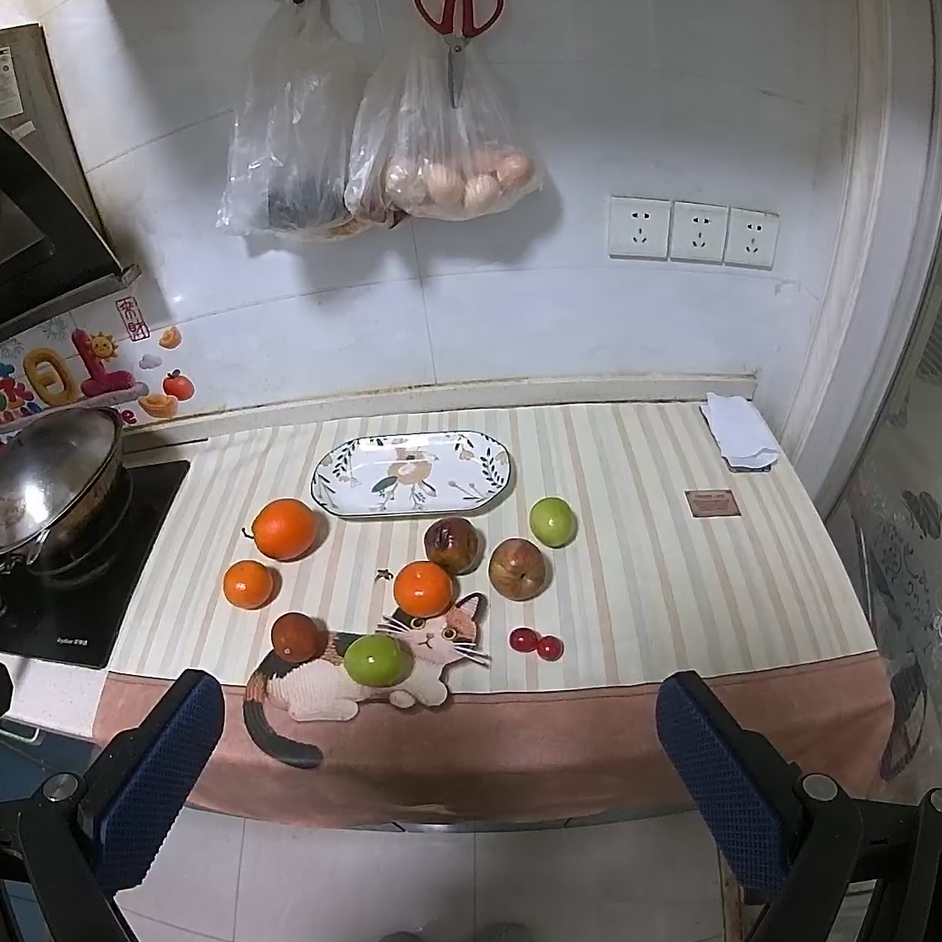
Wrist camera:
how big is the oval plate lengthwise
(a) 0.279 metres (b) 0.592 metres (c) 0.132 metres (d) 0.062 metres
a
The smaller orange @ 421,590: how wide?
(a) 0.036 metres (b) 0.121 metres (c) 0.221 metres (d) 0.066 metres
d
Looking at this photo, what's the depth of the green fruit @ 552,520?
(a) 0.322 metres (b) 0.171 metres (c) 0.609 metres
c
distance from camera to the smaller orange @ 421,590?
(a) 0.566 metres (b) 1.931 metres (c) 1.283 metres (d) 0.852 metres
a
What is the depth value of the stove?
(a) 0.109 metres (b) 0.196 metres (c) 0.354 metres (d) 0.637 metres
d
